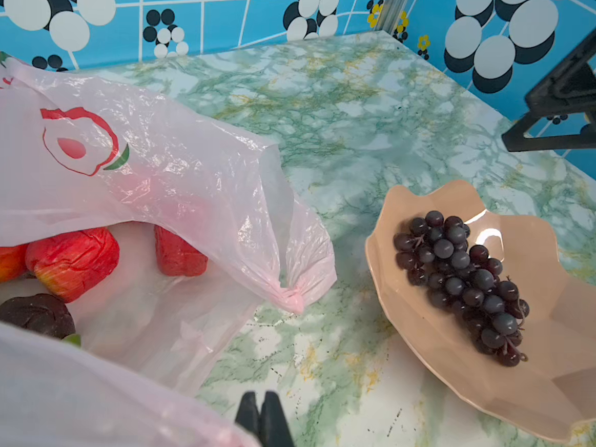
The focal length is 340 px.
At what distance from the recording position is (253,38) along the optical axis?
2.276ft

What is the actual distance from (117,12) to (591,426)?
75.8 centimetres

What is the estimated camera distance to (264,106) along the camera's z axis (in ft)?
1.804

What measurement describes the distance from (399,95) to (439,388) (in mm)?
503

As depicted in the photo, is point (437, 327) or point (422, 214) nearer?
point (437, 327)

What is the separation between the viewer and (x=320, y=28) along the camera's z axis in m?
0.785

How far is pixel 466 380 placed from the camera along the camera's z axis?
1.067 feet

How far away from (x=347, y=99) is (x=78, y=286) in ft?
1.677

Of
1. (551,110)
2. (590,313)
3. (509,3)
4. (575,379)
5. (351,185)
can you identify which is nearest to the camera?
(551,110)

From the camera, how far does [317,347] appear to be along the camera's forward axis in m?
0.335

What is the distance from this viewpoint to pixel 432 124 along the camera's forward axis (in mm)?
638

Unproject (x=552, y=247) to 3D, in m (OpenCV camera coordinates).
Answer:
(0.273, 0.024, 0.414)

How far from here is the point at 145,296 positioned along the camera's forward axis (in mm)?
316

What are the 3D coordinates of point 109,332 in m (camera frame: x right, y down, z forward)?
(-0.166, 0.089, 0.288)

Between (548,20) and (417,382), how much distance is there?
0.675 metres

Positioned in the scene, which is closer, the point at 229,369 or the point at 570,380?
the point at 229,369

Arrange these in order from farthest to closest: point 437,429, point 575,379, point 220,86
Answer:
point 220,86
point 575,379
point 437,429

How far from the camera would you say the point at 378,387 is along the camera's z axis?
1.080ft

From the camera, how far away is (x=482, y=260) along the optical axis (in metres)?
0.384

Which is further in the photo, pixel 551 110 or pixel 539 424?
pixel 539 424

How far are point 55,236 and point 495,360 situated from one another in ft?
1.358

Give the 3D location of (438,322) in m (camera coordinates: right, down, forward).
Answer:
(0.143, 0.095, 0.381)

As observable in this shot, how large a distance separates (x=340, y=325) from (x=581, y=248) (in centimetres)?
38.9
